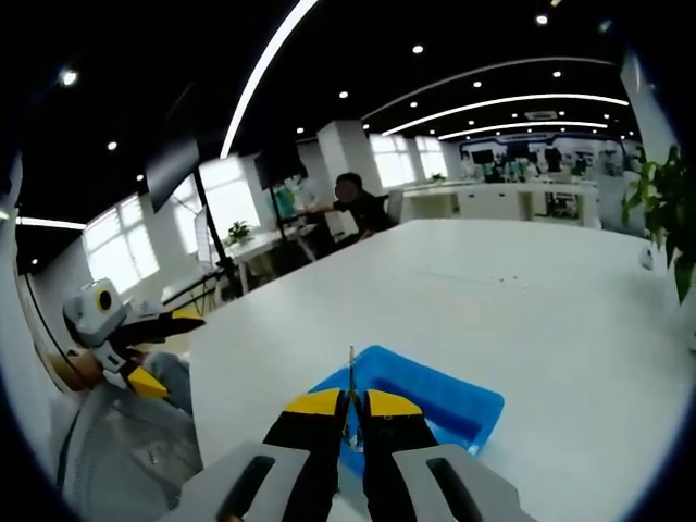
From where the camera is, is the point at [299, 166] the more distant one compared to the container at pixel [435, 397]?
yes
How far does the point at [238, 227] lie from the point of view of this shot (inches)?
114.4 inches
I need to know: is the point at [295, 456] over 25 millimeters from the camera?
yes
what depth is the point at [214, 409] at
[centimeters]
26.9 centimeters
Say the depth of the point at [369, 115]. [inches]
140.4 inches
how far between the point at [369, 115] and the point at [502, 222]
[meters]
3.985 meters
